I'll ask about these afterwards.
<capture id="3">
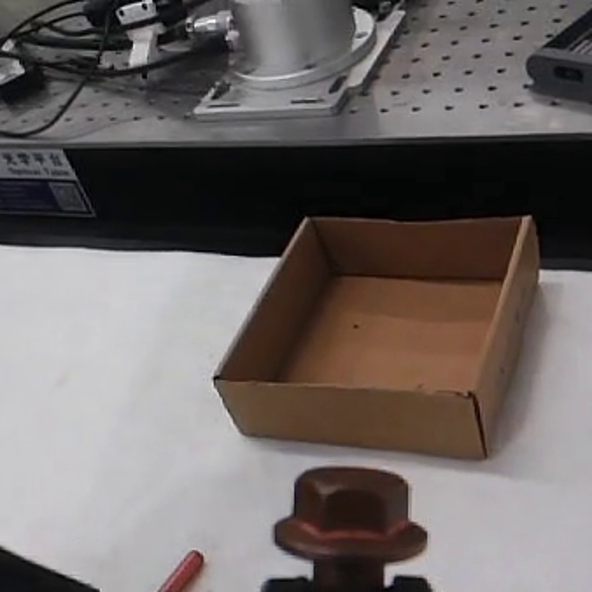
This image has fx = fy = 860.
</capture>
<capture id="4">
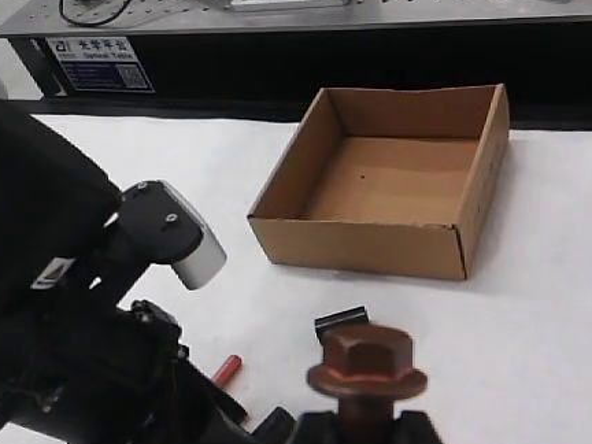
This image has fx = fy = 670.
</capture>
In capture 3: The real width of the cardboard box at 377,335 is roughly 15.6cm.
